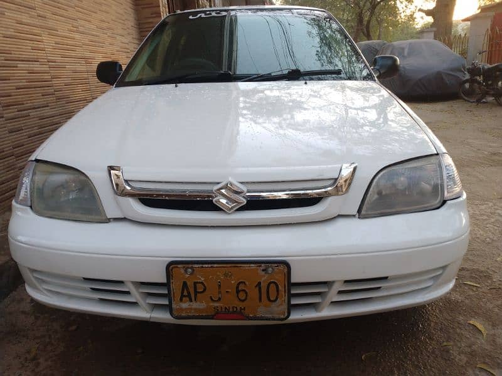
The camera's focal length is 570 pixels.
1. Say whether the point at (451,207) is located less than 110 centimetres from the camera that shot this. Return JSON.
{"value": false}
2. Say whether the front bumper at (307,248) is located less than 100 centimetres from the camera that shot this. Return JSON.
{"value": false}
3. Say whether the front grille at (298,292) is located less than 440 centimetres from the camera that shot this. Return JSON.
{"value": true}
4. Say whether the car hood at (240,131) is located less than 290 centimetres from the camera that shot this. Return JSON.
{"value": true}
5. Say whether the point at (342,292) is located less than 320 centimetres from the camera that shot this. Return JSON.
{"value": true}
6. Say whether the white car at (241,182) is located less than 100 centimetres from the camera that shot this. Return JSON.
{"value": false}
